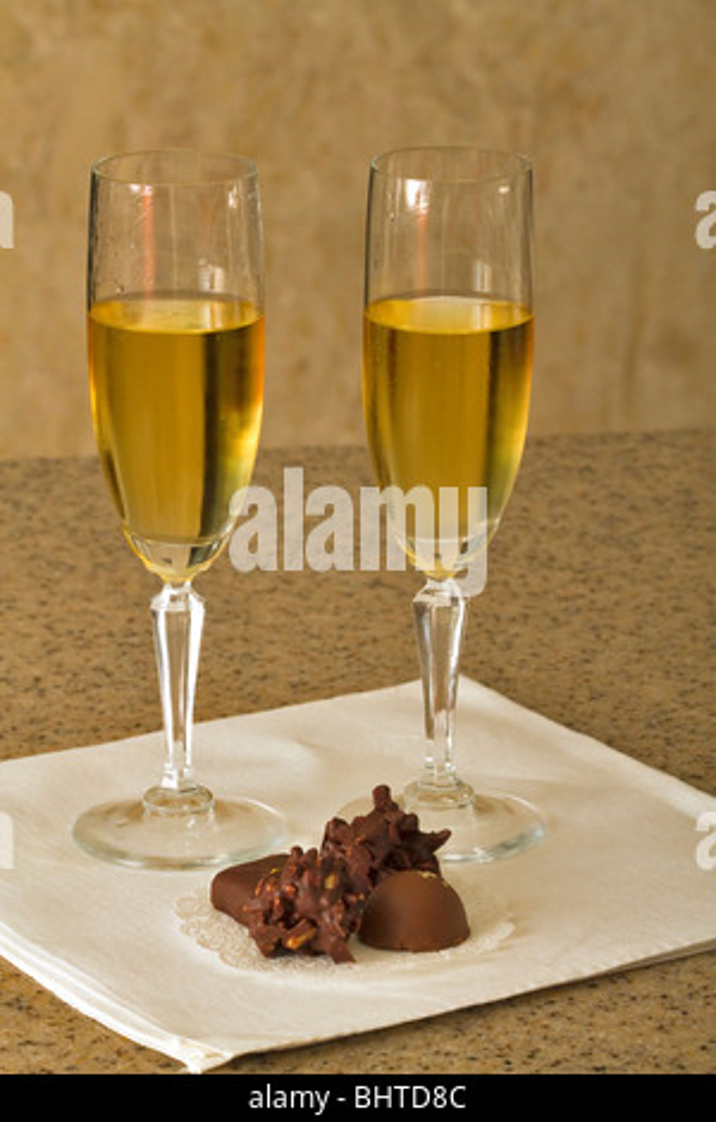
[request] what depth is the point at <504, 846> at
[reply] 975 millimeters
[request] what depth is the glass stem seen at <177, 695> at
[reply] 983 millimeters
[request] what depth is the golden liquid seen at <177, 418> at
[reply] 932 millimeters
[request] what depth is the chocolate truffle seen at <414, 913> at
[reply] 894 millimeters
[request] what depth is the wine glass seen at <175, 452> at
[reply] 938 millimeters
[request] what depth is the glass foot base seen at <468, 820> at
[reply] 993 millimeters
